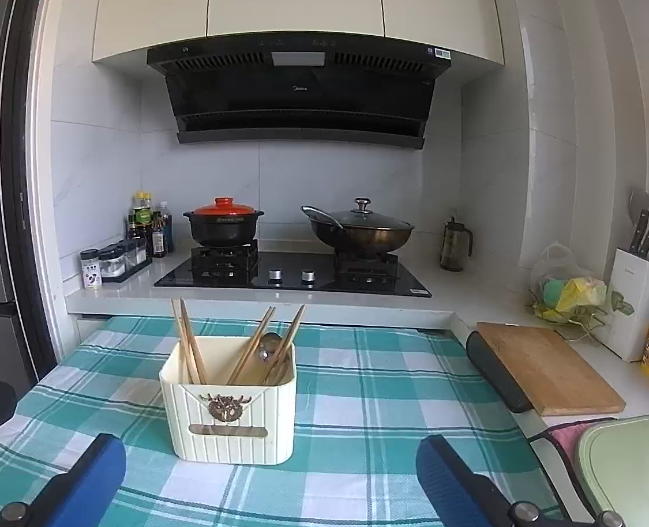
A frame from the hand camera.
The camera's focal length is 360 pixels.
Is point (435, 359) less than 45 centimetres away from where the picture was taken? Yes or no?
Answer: no
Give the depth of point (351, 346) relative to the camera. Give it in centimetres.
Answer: 73.7 centimetres
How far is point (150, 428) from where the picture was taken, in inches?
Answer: 16.9 inches
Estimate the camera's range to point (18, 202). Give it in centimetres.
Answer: 64.0 centimetres
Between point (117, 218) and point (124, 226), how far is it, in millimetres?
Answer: 56 millimetres
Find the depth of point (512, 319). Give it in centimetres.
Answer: 80.3 centimetres
